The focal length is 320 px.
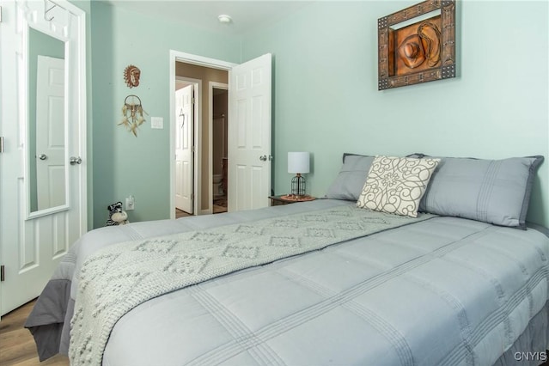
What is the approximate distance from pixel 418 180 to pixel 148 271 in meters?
1.53

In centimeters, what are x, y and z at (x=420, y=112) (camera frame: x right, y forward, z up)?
(108, 237, 52)

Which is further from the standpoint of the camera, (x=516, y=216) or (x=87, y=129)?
(x=87, y=129)

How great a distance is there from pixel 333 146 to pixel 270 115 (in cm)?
85

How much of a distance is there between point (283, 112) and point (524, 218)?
2492mm

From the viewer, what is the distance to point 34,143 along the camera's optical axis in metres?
2.21

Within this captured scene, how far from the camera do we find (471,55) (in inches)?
82.0

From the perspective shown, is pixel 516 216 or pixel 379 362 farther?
pixel 516 216

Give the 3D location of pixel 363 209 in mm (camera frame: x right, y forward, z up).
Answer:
(572, 2044, -168)

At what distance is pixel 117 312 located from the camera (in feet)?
2.57

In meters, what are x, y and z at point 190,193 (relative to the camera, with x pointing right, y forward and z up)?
(-1.33, 5.03, -0.17)

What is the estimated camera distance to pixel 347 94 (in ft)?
9.41

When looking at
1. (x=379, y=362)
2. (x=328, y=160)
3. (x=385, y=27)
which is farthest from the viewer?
(x=328, y=160)

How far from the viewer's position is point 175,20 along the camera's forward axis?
3.53m

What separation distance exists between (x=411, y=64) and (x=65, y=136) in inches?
106

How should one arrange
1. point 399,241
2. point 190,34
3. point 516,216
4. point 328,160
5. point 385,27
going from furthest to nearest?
point 190,34, point 328,160, point 385,27, point 516,216, point 399,241

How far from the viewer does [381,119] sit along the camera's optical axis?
8.61ft

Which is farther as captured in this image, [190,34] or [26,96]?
[190,34]

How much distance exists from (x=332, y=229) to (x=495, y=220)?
2.81 ft

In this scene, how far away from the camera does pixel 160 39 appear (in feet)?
11.4

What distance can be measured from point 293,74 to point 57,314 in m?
2.90

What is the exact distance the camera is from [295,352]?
2.01 ft

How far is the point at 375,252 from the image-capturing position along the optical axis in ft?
3.94
